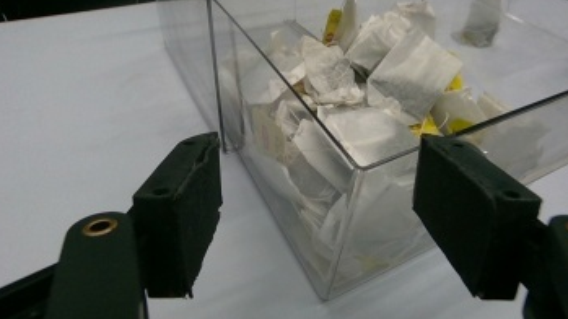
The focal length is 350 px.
Input: Find the true width of the tea bag at (415, 72). (Unit: cm)
Output: Best guess: 3.8 cm.
Input: I'd like the distance from the camera to the tea bag at (415, 72). (Unit: cm)
Output: Looks like 20.6 cm.
Input: how far apart the box at (326, 148) and the tea bag at (415, 72)
(Unit: cm)
Output: About 11.6 cm.
